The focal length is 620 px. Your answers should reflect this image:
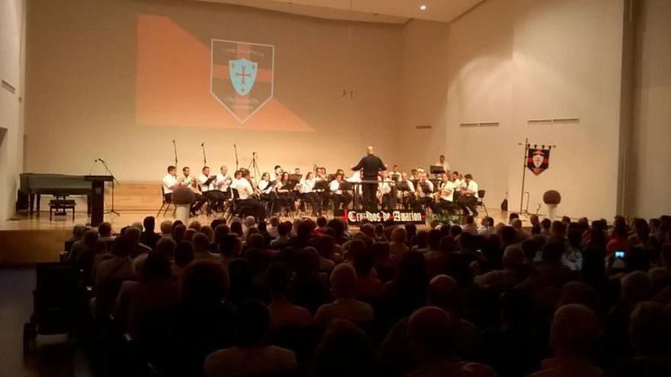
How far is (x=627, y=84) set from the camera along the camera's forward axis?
1324 cm

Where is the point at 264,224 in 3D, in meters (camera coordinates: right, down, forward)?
(-0.86, 0.43, 7.46)

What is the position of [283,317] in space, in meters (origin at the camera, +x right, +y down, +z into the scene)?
(-0.30, 0.75, 3.60)

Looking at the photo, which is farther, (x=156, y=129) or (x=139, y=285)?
(x=156, y=129)

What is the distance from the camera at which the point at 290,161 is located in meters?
19.4

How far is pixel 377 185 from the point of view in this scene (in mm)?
13680

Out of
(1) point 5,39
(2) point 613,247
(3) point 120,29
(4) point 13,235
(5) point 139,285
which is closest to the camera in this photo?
(5) point 139,285

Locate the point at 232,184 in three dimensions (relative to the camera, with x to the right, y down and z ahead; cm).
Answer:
(-235, -9, 1416)

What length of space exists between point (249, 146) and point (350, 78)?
4.14 metres

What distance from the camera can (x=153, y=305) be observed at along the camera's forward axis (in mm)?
3936

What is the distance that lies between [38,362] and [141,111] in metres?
12.9

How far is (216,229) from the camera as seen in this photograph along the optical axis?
6.53 m

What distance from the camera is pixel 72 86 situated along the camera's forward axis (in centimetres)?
1645

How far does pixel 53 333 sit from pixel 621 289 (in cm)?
480

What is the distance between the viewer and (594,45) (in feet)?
45.2

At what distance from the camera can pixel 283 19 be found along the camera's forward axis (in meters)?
19.1

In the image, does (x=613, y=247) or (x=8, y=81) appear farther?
(x=8, y=81)

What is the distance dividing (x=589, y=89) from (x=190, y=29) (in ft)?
35.8

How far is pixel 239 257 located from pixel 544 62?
12.2 metres

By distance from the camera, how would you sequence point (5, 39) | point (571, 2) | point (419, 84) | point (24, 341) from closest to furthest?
point (24, 341) → point (5, 39) → point (571, 2) → point (419, 84)

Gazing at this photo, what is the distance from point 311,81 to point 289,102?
1030 mm

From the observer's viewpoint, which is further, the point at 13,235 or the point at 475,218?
the point at 475,218

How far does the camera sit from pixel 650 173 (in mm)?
12898
